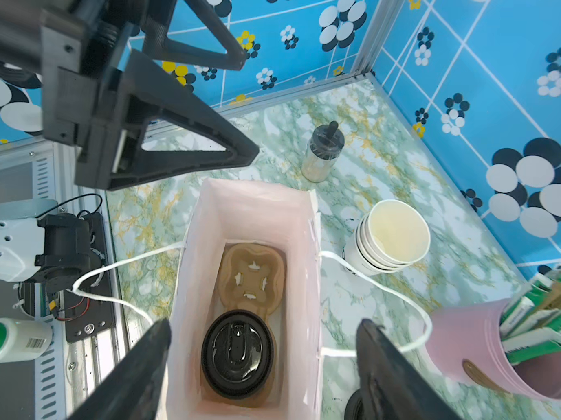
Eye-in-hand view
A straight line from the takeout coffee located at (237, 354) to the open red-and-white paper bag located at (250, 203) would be 17 centimetres long.
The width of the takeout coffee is 9 centimetres.
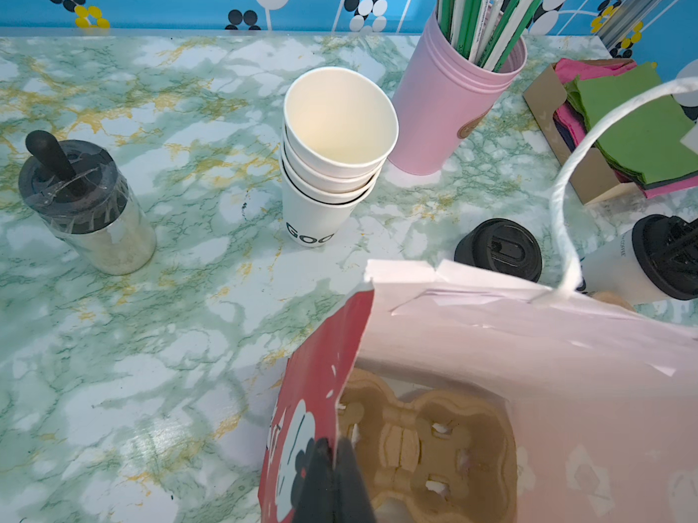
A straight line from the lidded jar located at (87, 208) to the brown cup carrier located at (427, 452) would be 31 centimetres long.
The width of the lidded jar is 6 centimetres.
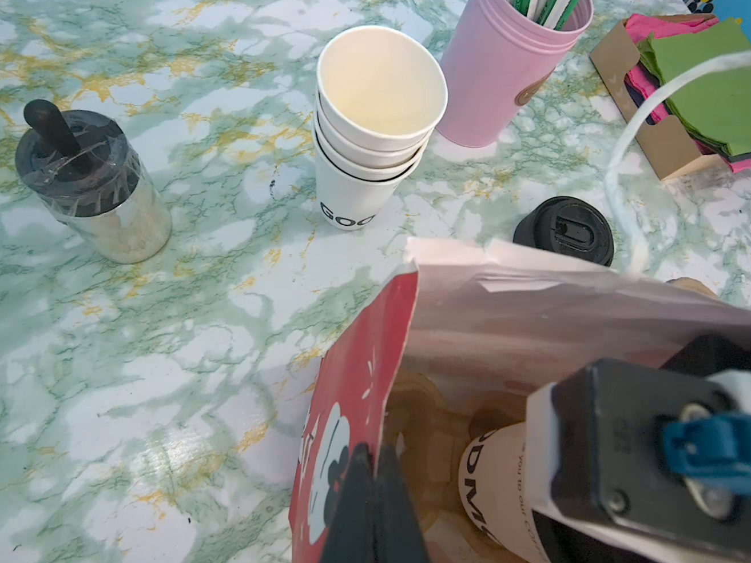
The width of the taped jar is 6 centimetres.
